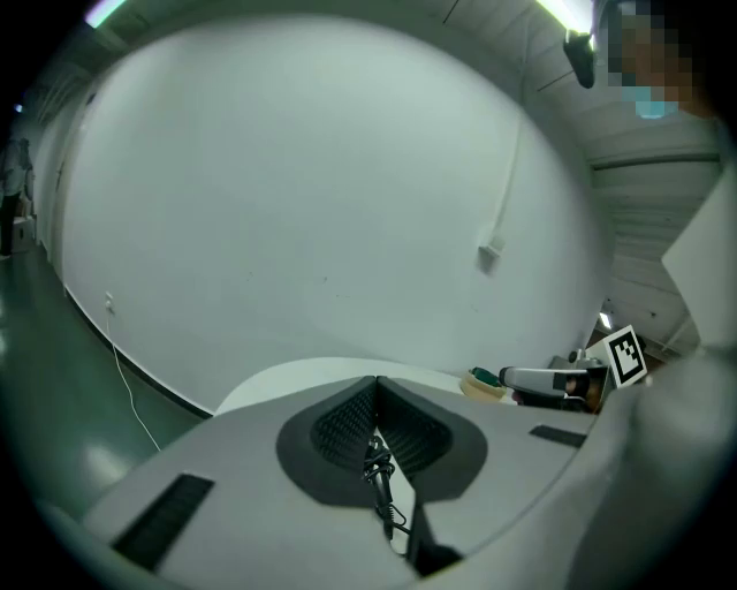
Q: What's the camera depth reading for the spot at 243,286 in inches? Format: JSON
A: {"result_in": 20.4}
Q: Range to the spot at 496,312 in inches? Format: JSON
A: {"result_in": 27.0}
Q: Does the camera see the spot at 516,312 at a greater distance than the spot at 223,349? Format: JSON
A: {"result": true}
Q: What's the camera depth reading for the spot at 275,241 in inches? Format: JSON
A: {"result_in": 19.9}
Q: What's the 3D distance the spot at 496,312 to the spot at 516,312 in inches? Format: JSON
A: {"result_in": 5.8}
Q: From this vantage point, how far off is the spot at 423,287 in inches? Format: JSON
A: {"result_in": 23.9}
